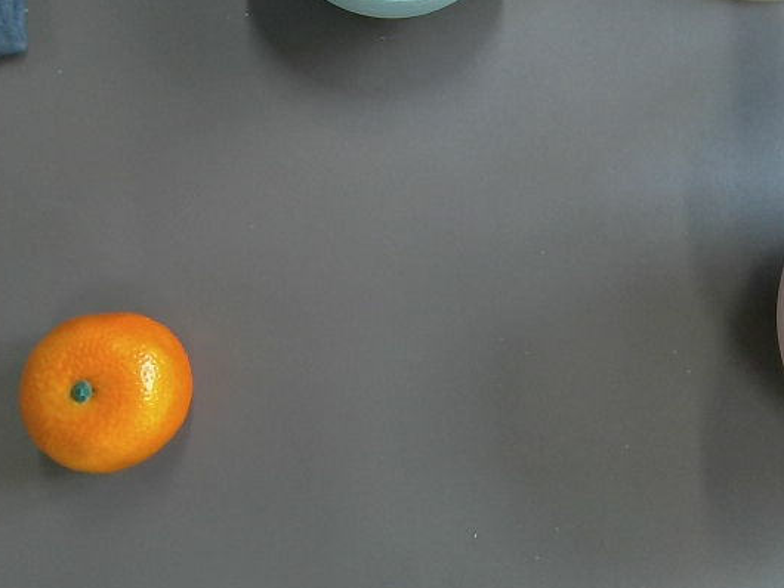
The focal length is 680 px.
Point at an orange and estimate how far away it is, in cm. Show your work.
Location: (108, 378)
Opposite edges: (105, 313), (105, 472)
Size in pixels = 472 - 313 = 159 px
Physical size: about 6.8 cm
Depth = focal length * physical size / size in pixels = 680 * 6.8 / 159 = 29.1 cm
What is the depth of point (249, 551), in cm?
33.2
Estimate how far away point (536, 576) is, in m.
0.333
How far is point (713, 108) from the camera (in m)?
0.362
